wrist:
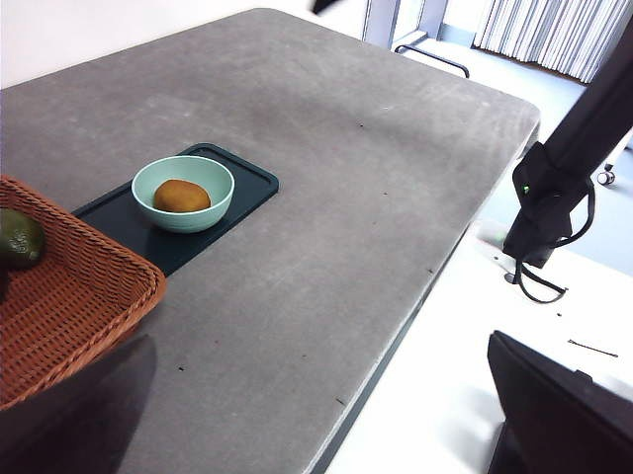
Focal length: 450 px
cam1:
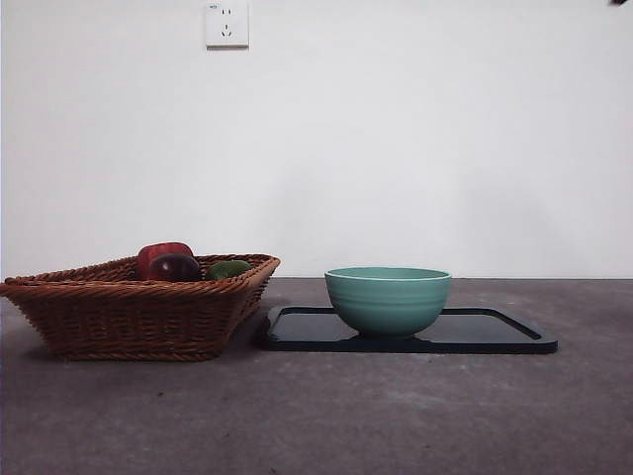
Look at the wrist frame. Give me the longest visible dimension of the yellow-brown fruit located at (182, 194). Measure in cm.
6.6 centimeters
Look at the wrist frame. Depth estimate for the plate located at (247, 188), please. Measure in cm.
65.0 centimeters
